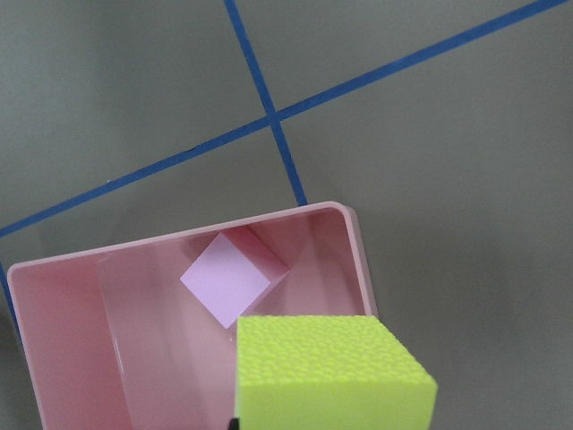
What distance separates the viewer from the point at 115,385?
1.549ft

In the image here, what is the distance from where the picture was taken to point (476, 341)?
36.9cm

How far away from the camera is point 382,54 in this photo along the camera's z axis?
36.9 centimetres

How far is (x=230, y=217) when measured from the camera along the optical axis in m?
0.42

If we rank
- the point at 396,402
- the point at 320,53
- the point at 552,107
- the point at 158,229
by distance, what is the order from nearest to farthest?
the point at 396,402 → the point at 552,107 → the point at 320,53 → the point at 158,229

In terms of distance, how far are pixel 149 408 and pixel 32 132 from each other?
0.35 metres

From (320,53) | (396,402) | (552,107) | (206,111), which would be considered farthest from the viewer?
(206,111)

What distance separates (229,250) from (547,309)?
0.28 m

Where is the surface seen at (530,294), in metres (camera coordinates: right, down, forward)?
(0.209, 0.069, 0.353)

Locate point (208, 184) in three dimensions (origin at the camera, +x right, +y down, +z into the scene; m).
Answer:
(-0.082, -0.030, 0.430)

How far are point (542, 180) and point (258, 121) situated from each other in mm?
257

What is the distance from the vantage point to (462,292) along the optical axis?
1.209 ft

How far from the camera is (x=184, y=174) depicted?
43.6 centimetres

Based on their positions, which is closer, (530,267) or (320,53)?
(530,267)

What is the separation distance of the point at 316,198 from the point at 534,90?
204 millimetres

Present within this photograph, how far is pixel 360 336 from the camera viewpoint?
13.1cm

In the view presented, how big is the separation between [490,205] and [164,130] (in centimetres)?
32.6

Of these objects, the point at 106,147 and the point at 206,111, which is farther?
the point at 106,147

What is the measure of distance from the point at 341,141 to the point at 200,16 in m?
0.19

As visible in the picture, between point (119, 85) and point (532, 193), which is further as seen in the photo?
point (119, 85)

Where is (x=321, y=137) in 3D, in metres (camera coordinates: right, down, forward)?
(0.033, -0.072, 0.391)

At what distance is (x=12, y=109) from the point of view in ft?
1.62

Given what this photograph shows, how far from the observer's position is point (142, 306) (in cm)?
46.2
